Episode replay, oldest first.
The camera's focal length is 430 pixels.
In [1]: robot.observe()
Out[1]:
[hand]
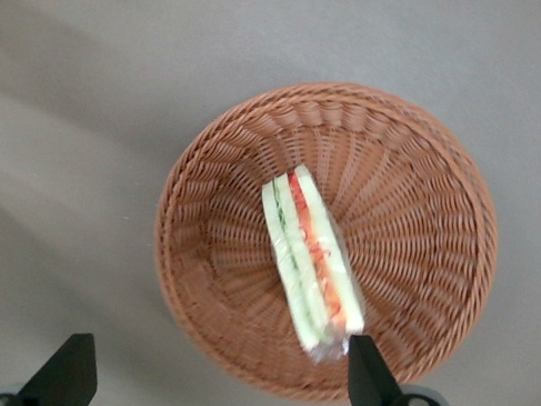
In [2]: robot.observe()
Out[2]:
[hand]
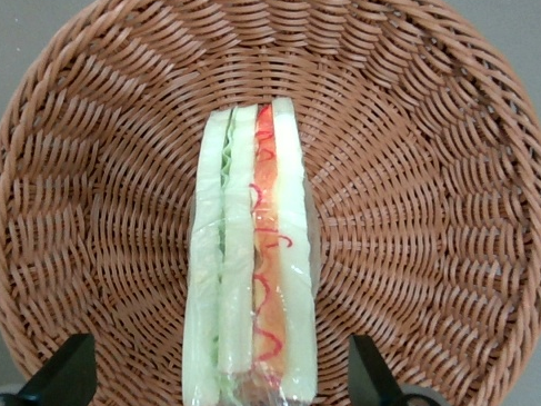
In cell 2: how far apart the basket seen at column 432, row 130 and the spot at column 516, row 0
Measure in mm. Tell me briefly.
It comes to 96 mm.
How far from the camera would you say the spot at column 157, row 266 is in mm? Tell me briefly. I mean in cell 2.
About 260 mm from the camera.
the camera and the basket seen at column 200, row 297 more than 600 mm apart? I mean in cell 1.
no
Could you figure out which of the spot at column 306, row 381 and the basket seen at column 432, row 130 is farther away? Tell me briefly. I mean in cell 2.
The basket seen at column 432, row 130 is further.
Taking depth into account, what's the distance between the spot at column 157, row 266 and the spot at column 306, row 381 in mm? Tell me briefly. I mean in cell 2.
Somewhere around 138 mm.
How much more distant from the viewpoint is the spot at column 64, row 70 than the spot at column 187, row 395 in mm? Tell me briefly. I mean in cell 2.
About 62 mm further away.
